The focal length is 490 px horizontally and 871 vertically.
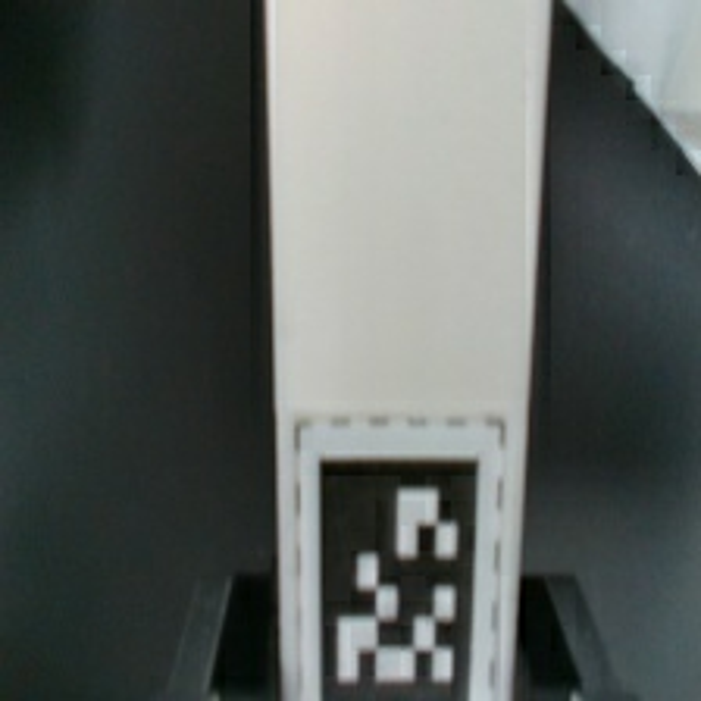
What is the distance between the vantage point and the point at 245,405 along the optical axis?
94 millimetres

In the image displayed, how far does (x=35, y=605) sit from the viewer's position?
102 millimetres

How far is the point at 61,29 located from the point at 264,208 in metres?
0.038

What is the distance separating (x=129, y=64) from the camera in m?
0.085

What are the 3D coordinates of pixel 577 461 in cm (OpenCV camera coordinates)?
(4.2, 1.2, 9.4)

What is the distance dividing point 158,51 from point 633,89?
80mm

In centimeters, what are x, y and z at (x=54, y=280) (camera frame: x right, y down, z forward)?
(-5.5, -0.7, 9.1)

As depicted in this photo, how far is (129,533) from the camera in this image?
0.323 ft

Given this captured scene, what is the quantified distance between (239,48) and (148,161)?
0.020m

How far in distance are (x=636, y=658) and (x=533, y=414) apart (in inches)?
1.47

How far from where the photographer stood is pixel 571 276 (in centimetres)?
8.8

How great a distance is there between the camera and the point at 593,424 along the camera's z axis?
0.092m

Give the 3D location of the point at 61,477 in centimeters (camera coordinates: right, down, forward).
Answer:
(-5.8, 1.5, 9.7)

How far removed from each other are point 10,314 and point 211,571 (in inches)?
1.81

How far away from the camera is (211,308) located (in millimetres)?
91

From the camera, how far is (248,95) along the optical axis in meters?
0.085

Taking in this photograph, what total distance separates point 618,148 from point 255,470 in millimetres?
73

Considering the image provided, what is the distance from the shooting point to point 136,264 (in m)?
0.090
